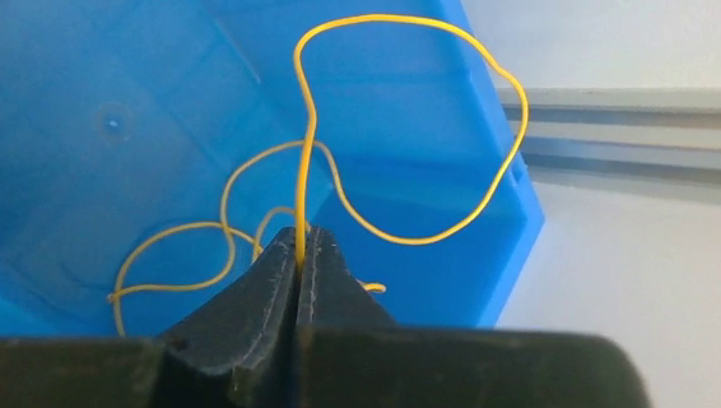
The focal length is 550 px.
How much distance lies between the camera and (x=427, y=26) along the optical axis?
0.562ft

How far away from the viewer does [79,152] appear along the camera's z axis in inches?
7.60

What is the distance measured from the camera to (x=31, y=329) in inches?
3.61

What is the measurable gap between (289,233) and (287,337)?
59 millimetres

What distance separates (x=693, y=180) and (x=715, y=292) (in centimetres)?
4.4

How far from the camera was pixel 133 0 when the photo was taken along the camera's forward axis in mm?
199

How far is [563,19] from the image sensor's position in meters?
0.215

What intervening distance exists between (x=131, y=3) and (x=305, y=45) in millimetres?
68

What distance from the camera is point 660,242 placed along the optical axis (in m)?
0.212

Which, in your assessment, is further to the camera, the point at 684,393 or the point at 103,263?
the point at 103,263

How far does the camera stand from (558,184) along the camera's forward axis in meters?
0.248

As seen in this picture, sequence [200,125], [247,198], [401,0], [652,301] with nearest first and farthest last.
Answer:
[401,0] → [652,301] → [200,125] → [247,198]

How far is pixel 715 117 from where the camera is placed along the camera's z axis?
8.10 inches

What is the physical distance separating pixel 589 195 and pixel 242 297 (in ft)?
0.612

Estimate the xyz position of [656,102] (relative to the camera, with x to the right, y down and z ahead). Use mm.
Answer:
(114, -39, 217)

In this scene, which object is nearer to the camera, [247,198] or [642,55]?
[642,55]

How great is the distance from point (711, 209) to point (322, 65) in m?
0.155

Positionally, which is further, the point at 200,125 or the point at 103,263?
the point at 200,125

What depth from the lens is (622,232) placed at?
0.727ft

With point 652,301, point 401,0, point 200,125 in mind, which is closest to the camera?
point 401,0

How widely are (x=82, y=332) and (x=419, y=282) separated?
134 mm

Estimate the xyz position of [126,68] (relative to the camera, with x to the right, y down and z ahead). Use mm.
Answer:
(-90, -52, 201)

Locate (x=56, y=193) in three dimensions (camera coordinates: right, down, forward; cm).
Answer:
(-11.0, -0.4, 18.9)
